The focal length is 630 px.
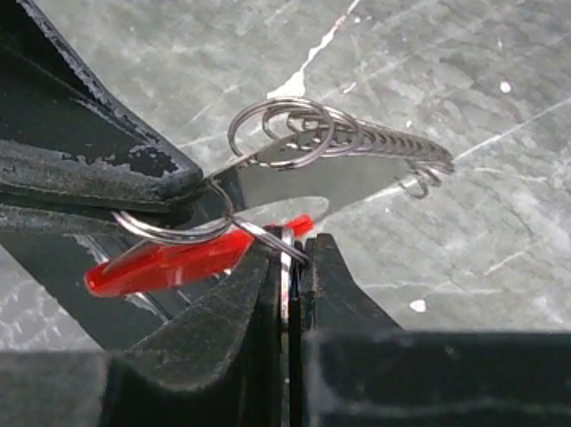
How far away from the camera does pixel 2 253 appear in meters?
0.519

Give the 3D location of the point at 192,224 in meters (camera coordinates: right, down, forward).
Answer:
(-0.020, 0.002, 0.139)

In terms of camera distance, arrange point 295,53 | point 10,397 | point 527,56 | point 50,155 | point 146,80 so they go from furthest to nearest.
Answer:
point 146,80 > point 295,53 > point 527,56 > point 50,155 > point 10,397

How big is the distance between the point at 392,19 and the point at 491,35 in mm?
68

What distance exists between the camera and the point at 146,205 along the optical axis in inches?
4.53

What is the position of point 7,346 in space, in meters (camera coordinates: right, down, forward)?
(-0.222, 0.105, 0.526)

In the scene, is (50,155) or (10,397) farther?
(50,155)

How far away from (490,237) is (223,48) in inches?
9.14

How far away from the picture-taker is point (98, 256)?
49.2 cm

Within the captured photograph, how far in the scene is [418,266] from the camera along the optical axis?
0.431 metres

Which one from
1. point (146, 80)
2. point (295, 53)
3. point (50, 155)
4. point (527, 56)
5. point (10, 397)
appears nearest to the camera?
point (10, 397)

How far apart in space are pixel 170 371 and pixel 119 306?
0.439 metres

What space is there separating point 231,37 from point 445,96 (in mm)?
161

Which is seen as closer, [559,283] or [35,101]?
[35,101]

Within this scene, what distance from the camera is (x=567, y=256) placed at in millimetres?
404

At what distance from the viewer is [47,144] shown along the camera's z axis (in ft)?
0.362

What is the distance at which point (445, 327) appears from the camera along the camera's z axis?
1.413 feet

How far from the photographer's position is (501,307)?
0.418 m

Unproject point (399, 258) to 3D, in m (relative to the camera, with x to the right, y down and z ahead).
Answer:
(0.079, 0.031, 0.434)

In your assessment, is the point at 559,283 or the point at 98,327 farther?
the point at 98,327

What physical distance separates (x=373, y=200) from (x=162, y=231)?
326 millimetres

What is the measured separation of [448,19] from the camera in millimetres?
411

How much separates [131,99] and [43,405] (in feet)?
1.532
